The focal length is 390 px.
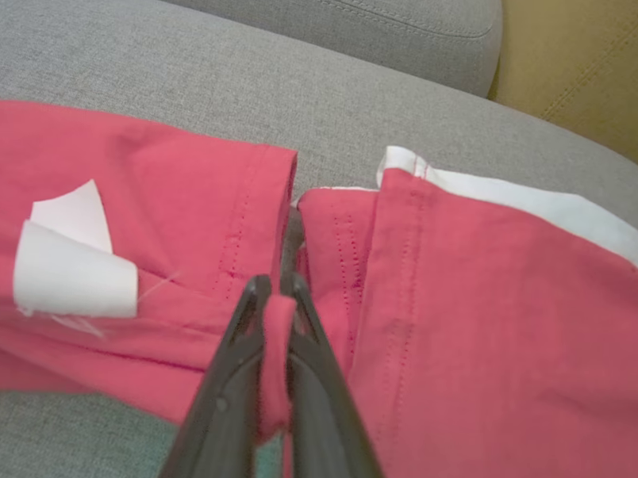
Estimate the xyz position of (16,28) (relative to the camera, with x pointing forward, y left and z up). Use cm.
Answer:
(18.6, 15.7, 11.1)

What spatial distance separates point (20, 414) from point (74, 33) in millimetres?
192

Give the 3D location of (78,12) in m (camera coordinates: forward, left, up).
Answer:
(0.210, 0.137, 0.131)

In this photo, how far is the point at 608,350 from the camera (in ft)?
0.48

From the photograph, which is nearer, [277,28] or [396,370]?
[396,370]

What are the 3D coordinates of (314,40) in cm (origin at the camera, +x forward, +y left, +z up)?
(36.4, 0.5, 18.1)

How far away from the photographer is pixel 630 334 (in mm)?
157

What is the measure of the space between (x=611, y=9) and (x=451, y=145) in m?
0.22

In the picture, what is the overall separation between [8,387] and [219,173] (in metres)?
0.10

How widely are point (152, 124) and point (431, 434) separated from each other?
14.2 cm

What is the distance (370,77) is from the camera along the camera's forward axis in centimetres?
26.3

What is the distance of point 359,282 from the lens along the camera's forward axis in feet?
0.46

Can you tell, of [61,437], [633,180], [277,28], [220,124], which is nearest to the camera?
[61,437]

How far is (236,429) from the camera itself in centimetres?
6.2

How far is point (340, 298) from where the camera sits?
13.8 cm

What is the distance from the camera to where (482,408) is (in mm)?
118

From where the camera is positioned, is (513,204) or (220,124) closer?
(513,204)

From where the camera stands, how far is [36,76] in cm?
17.0

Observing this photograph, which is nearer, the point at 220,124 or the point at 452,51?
the point at 220,124

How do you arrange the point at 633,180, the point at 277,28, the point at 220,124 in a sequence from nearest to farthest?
the point at 220,124 → the point at 633,180 → the point at 277,28

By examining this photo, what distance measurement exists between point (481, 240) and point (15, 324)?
0.486ft

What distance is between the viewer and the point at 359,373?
0.11m

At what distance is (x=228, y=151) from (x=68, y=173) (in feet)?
0.18
